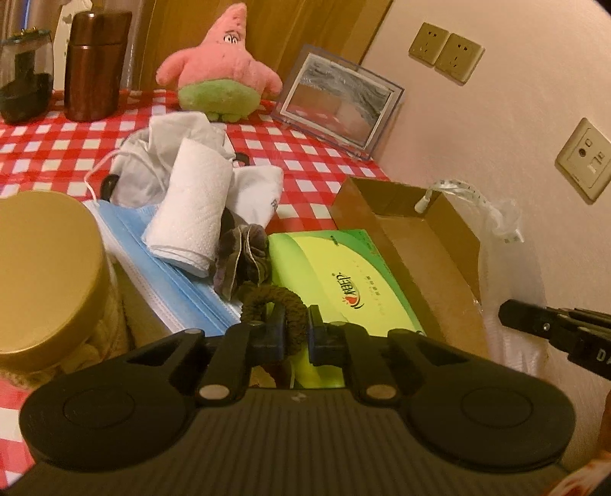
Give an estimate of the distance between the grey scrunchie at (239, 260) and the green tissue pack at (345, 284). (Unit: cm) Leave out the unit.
7.7
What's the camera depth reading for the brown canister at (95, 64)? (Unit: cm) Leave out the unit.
29.6
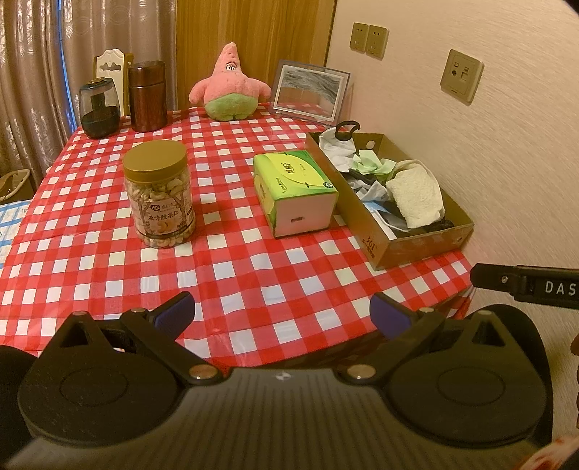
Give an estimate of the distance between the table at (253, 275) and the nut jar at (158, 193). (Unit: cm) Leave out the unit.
16.9
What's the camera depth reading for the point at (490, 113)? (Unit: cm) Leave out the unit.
32.6
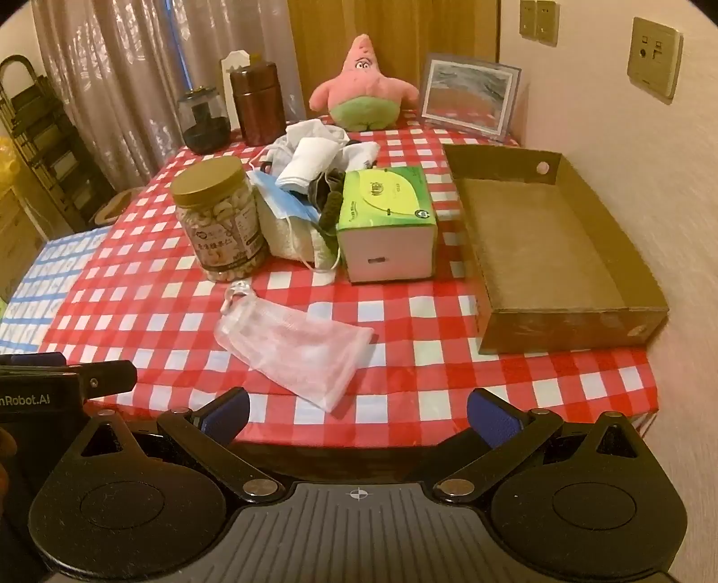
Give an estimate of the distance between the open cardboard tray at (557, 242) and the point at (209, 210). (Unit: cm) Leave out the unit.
43.8
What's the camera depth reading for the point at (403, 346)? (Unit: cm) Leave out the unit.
32.0
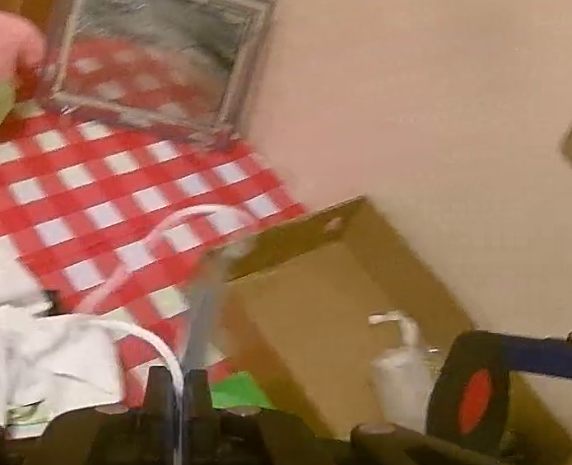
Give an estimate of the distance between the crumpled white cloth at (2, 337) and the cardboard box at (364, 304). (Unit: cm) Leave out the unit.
35.3
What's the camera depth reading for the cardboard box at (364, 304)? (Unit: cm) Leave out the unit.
61.1
